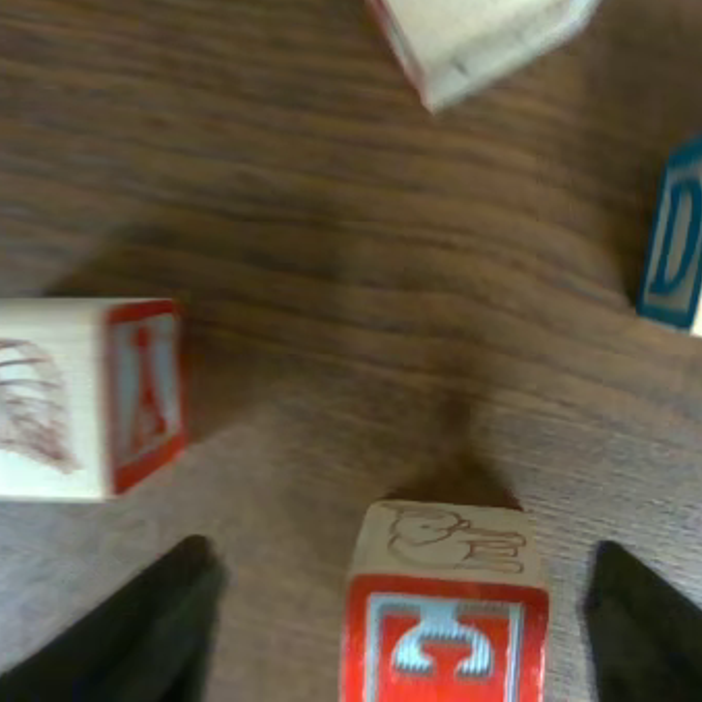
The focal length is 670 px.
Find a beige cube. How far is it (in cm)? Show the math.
Position in the image: (42, 377)
Edge pixels: (40, 301), (40, 498)
Apparent size = 498 - 301 = 197 px
Real size ≈ 3.0 cm
Distance = focal length · real size / apparent size = 670 · 3.0 / 197 = 10.2 cm
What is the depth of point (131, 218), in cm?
12.8
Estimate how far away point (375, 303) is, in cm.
12.5
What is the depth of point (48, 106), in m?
0.13
